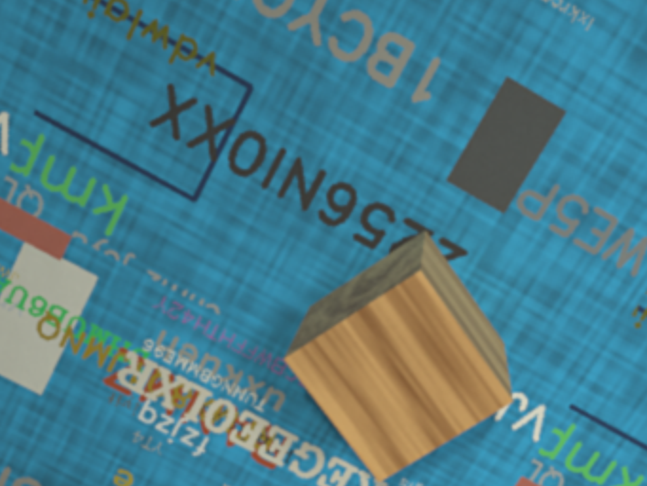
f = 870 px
Compare the depth of point column 27, row 306 and point column 395, row 10. Which is farther? Tell me briefly.
=> Point column 27, row 306, I'd say.
Compare the depth of point column 84, row 226 and the cube at column 401, row 357. Which is farther? Tell me briefly.
=> Point column 84, row 226, I'd say.
At what distance from the camera does point column 583, row 158 appear? Answer in a sentence.
=> Point column 583, row 158 sits about 24.9 centimetres away.
What's the length of the vector from point column 395, row 10 to the cube at column 401, row 357? Tell me briefly.
=> About 9.8 centimetres, straight-line.
